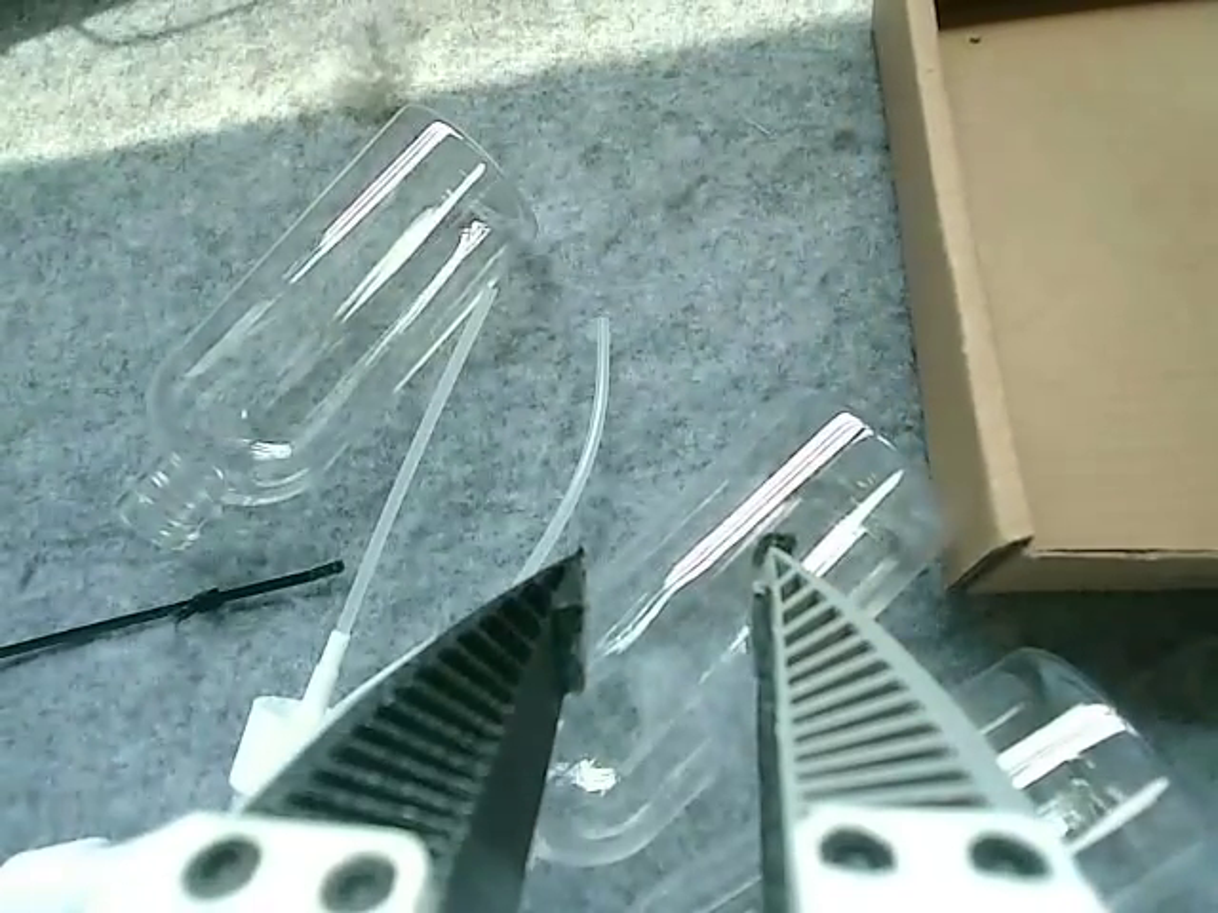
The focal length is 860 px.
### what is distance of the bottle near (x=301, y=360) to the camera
21.8cm

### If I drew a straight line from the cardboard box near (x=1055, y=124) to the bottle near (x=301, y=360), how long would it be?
19.0cm

